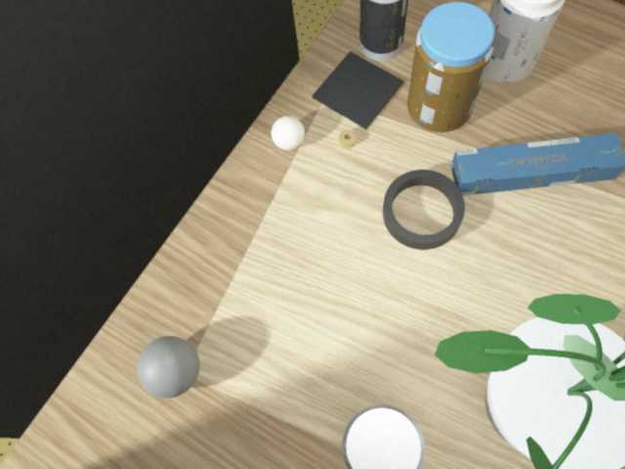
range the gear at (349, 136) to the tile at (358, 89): 0.076 metres
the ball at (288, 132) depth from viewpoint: 0.722 metres
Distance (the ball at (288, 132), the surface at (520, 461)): 0.457 metres
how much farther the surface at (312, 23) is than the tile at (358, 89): 0.848 metres
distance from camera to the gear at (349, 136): 0.751 metres
